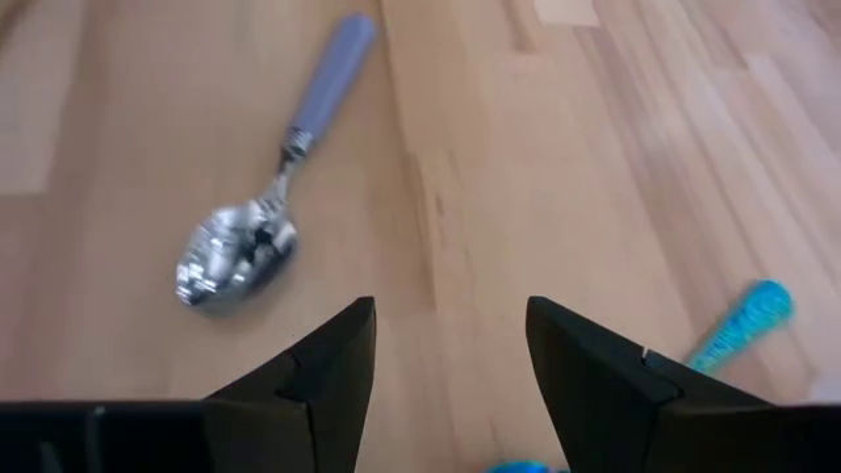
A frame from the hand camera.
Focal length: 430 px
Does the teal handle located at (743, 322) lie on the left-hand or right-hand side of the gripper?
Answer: My answer: right.
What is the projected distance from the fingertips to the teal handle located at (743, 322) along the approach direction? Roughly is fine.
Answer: 0.06 m in the pointing direction.
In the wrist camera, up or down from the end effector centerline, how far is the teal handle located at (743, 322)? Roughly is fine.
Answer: 0.04 m down relative to the gripper axis.
